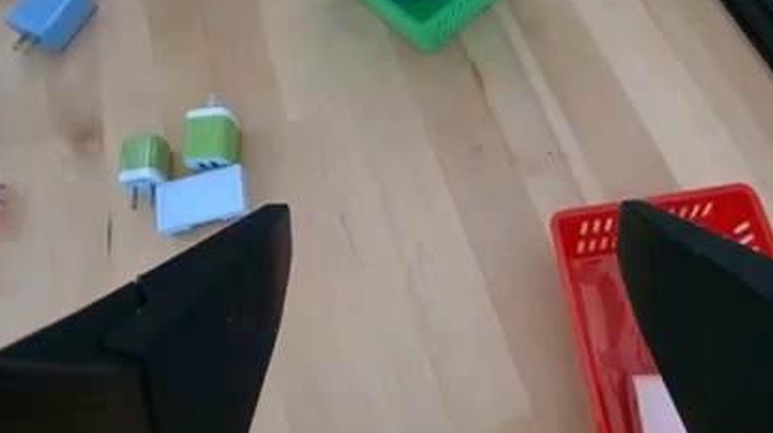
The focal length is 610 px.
Prompt: Tell me whether the jaws would still fall short of the red basket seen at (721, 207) once pushed 50 cm along their axis. Reply YES or NO.
Response: NO

Prompt: Tell me whether the jaws would still fall short of the small white charger block seen at (201, 201) once pushed 10 cm along their axis. Reply YES or NO.
Response: YES

Prompt: Sideways distance, fingertips to the red basket? Measure in cm.
Response: right by 16.7 cm

